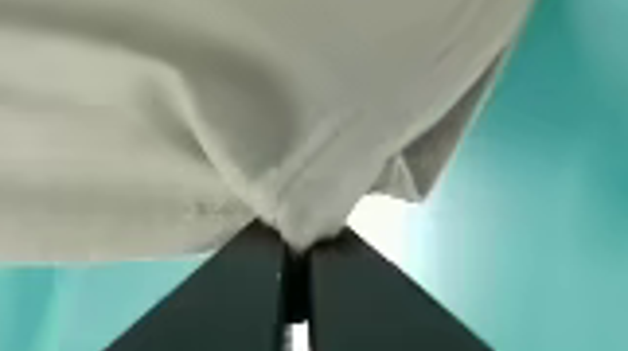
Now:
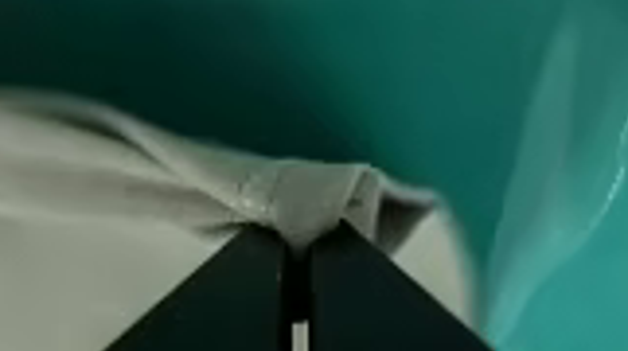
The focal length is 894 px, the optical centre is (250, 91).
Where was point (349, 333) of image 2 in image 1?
on the gripper
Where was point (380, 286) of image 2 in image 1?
on the gripper
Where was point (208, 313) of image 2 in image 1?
on the gripper
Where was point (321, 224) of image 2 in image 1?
on the gripper
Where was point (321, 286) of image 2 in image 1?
on the gripper
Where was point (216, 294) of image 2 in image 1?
on the gripper
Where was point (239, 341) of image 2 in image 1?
on the gripper
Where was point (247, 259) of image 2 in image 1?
on the gripper
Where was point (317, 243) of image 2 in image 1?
on the gripper
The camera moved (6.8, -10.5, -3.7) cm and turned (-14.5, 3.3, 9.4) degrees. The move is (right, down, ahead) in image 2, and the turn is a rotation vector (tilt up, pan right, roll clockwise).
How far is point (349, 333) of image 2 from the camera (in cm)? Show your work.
Same point in image 1: it moves with the camera, so can't triangulate
Estimated depth ≈ 11.4 cm
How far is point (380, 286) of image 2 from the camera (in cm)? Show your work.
Same point in image 1: it moves with the camera, so can't triangulate
Estimated depth ≈ 12.6 cm
